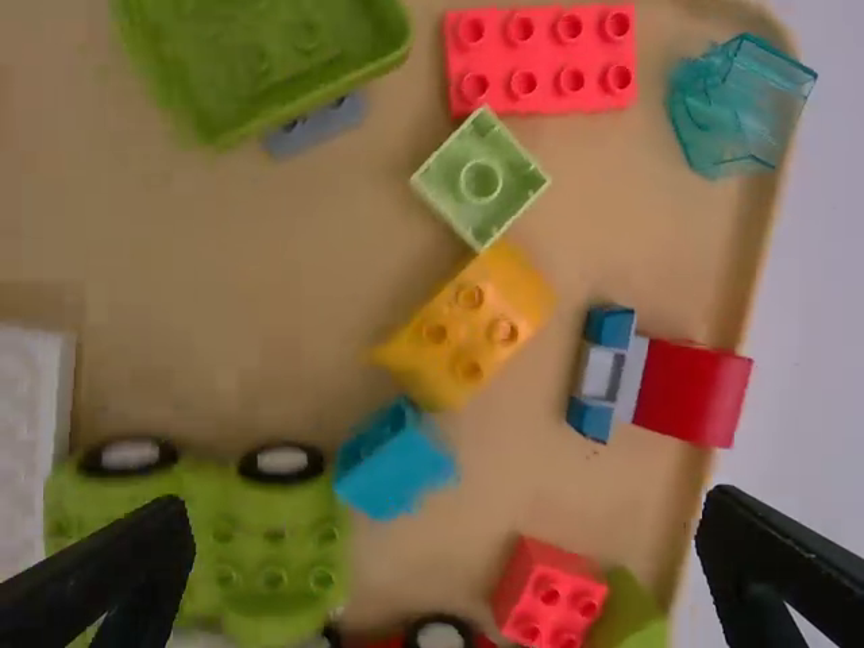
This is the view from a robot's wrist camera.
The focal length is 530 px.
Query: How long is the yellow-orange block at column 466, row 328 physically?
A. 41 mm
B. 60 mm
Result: B.
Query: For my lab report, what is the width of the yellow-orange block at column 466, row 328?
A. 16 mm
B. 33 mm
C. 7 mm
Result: B.
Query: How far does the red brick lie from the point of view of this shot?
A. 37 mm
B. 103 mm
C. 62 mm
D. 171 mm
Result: D.
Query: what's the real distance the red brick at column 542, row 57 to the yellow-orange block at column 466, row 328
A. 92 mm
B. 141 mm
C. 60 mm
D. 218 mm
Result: A.
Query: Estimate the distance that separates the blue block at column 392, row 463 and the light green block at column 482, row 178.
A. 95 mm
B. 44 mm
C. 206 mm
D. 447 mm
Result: A.
